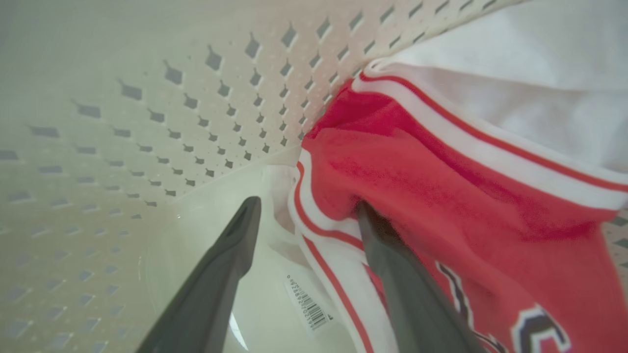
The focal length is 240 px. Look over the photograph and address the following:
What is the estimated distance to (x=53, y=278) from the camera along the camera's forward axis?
9.5 centimetres

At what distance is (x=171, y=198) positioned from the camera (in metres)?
0.147

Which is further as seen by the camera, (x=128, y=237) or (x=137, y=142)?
(x=128, y=237)

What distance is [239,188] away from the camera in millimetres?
157

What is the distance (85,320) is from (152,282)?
0.122 ft

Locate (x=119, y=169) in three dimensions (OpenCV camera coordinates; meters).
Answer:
(-0.085, -0.001, 0.102)

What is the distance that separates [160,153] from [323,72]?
0.086 meters

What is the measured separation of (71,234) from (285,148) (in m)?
0.118

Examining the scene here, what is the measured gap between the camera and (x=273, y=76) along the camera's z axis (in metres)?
0.101

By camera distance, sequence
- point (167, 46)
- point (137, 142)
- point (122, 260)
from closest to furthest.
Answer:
point (167, 46), point (137, 142), point (122, 260)

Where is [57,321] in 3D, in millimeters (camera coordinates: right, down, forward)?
(-109, 64, 93)

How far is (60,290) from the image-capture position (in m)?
0.098

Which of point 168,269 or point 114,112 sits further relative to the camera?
point 168,269

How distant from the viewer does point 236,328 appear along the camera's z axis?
14.2 cm

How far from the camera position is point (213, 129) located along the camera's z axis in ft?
0.377

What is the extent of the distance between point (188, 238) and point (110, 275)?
0.043m

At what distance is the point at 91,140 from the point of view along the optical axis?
80 mm

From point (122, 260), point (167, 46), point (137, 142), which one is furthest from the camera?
point (122, 260)

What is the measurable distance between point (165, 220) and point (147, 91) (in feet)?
0.332

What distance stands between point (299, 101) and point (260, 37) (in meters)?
0.050

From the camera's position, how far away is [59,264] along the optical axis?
0.099m

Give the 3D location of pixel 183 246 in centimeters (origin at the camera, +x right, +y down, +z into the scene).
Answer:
(-8.1, 4.7, 14.8)
